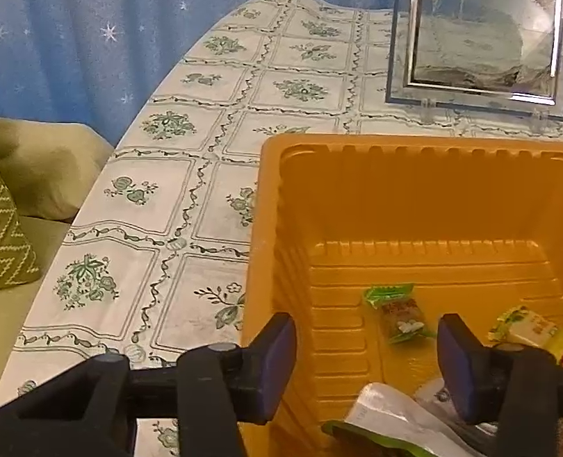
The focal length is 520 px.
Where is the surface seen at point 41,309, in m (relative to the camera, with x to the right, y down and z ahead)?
(-0.154, 0.052, 0.302)

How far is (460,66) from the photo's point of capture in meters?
0.423

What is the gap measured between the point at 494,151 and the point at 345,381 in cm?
16.6

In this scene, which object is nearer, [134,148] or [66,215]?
[134,148]

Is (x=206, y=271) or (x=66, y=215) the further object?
(x=66, y=215)

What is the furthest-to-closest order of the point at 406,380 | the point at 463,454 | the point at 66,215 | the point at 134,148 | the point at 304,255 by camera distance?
the point at 66,215, the point at 134,148, the point at 304,255, the point at 406,380, the point at 463,454

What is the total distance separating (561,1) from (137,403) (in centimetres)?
46.7

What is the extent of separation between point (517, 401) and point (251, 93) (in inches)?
17.21

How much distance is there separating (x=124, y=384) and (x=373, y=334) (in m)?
0.207

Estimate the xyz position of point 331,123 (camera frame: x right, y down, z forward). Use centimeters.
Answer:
(4.2, -8.9, 43.3)

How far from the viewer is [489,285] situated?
0.300 m

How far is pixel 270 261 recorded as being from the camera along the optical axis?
23.4cm

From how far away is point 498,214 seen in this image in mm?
317

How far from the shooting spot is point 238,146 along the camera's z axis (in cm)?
41.0

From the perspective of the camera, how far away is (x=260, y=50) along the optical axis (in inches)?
21.71

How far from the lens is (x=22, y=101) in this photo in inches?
37.10

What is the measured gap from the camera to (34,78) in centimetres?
91.4

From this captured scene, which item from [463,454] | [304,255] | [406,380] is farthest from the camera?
[304,255]

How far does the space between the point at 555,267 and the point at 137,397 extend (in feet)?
0.958

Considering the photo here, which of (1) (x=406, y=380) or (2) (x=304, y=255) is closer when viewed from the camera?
(1) (x=406, y=380)

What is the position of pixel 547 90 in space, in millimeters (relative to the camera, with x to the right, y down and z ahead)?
(239, -125, 415)

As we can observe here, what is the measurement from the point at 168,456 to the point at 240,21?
52.5cm

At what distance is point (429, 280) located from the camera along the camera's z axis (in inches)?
12.04
